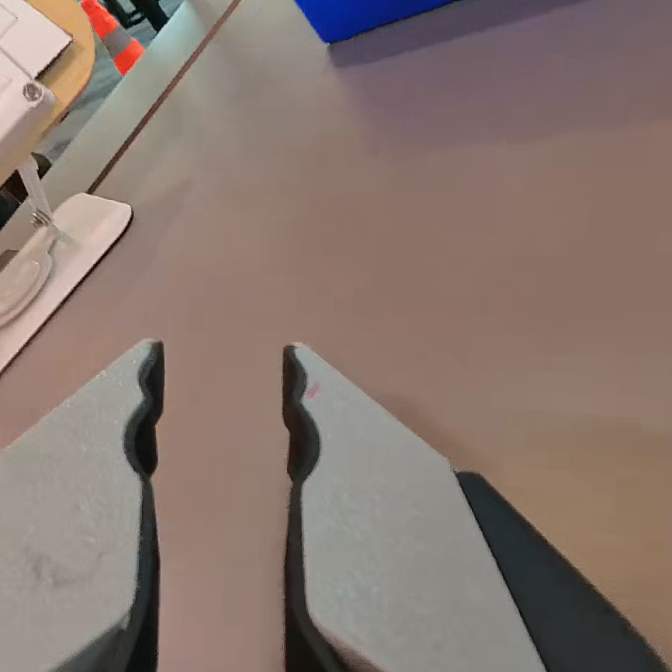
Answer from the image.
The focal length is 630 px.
Q: Which object has the greater depth, pixel <349, 1> or pixel <104, 81>?
A: pixel <104, 81>
Q: Please tell me the depth of pixel <580, 390> as seen from the camera.
A: 8.5 inches
Q: Pixel <623, 157> or pixel <114, 558>, which one's closer?
A: pixel <114, 558>
